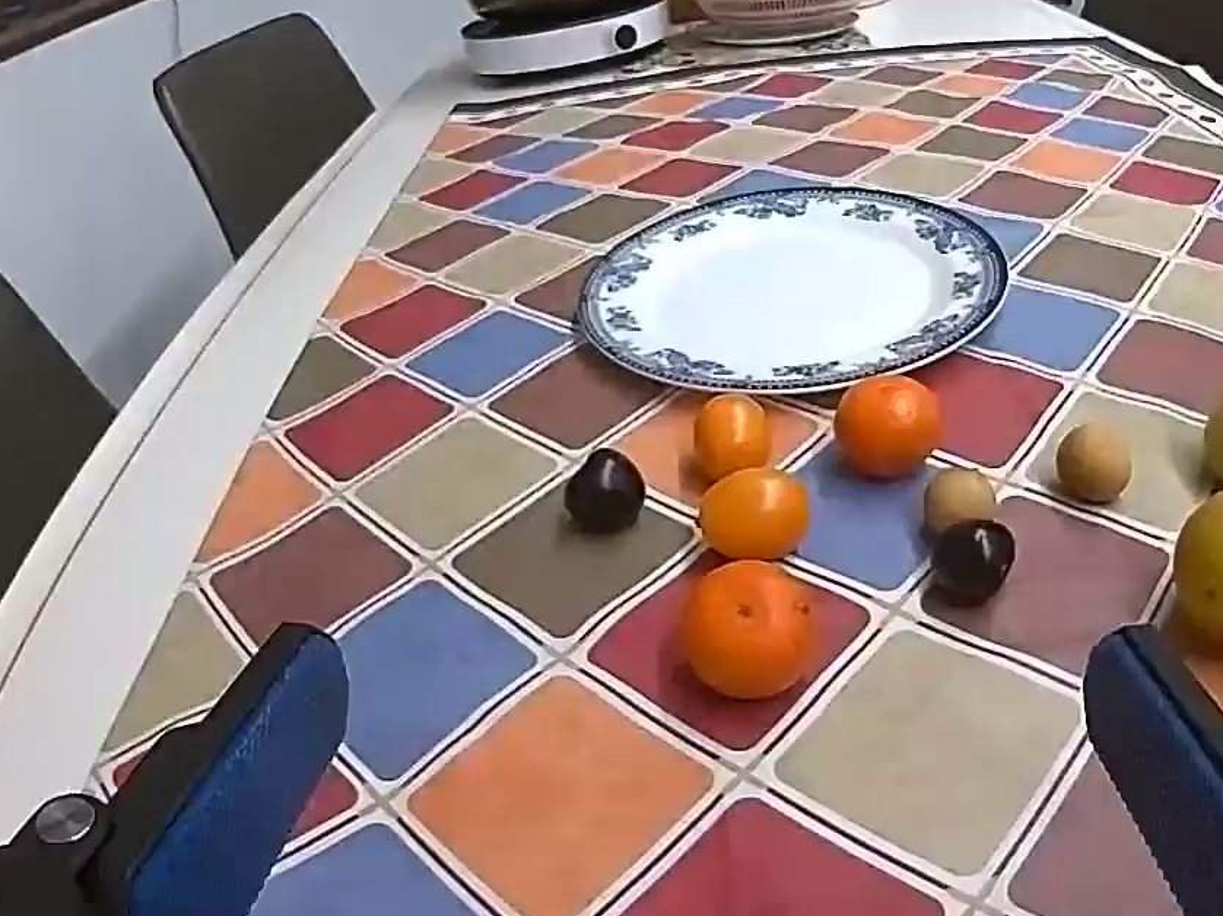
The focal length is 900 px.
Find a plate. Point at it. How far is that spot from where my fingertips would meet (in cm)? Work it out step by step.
Where the fingertips would meet: at (713, 611), depth ≈ 13.1 cm
Plate: at (778, 290), depth ≈ 45.9 cm
Ahead = object depth - fingertip depth = 45.9 - 13.1 = 32.8 cm
Right of the fingertips ≈ 3.3 cm
Down from the fingertips ≈ -7.9 cm
Straight-line distance = √(ahead² + right² + down²) = √(32.8² + 3.3² + (-7.9)²) = 33.9 cm
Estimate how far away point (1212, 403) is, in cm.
34.1
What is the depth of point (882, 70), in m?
0.82
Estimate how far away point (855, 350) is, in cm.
40.1
